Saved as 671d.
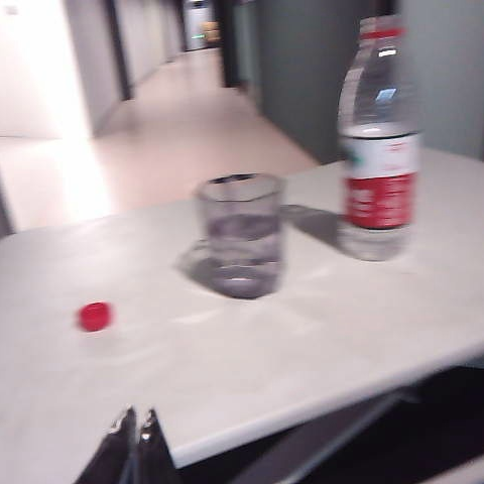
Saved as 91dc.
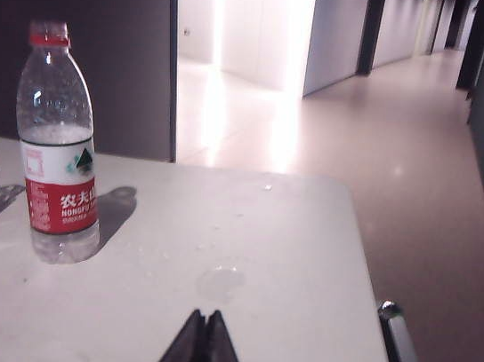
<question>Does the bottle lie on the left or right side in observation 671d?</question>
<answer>right</answer>
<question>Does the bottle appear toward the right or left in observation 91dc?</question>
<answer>left</answer>
